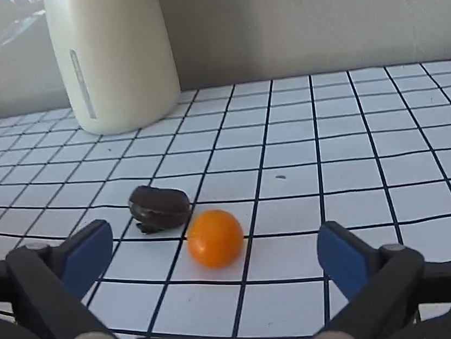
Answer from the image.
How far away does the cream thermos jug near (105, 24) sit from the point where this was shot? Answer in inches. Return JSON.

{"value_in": 15.8}

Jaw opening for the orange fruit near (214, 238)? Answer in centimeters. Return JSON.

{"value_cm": 3.3}

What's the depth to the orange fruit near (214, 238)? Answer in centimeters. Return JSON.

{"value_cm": 22.7}

